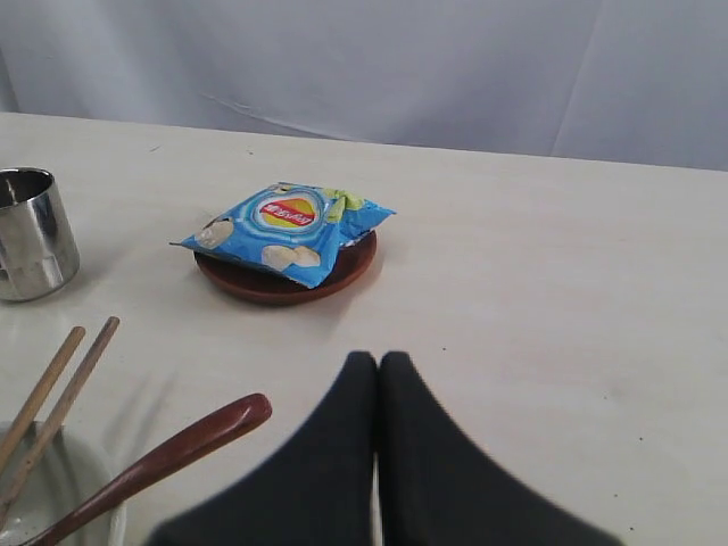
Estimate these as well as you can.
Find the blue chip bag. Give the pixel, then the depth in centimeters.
x=286, y=229, 42.8 cm
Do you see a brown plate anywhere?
Yes.
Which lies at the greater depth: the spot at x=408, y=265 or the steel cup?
The spot at x=408, y=265.
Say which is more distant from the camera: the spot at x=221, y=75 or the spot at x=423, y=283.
The spot at x=221, y=75.
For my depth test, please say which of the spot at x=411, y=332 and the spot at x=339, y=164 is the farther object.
The spot at x=339, y=164.
